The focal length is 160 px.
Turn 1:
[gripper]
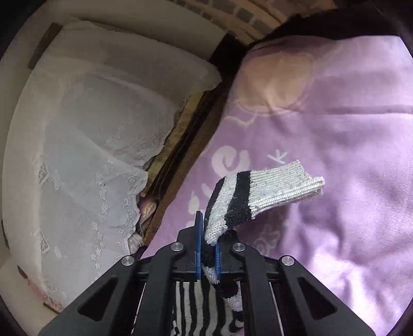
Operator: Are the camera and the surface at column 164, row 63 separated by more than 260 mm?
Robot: Yes.
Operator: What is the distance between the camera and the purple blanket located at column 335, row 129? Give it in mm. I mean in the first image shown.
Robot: About 112 mm.
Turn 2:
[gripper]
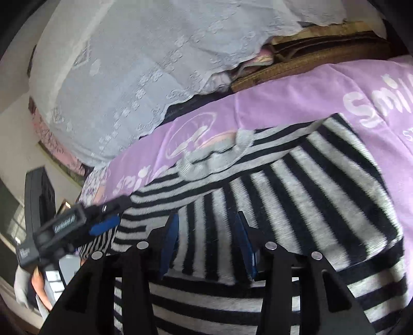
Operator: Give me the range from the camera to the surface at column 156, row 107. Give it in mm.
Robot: About 577 mm.
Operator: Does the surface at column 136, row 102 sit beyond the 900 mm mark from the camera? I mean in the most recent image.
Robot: No.
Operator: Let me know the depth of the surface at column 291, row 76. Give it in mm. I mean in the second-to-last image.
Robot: About 168 mm.
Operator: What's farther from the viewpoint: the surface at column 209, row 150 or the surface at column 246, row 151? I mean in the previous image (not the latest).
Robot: The surface at column 209, row 150.
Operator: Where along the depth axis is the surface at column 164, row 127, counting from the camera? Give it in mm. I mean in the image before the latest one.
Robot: About 478 mm.
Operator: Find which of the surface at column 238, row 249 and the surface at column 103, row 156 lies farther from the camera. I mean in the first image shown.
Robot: The surface at column 103, row 156.
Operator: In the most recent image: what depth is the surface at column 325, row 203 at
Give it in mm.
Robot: About 106 mm.
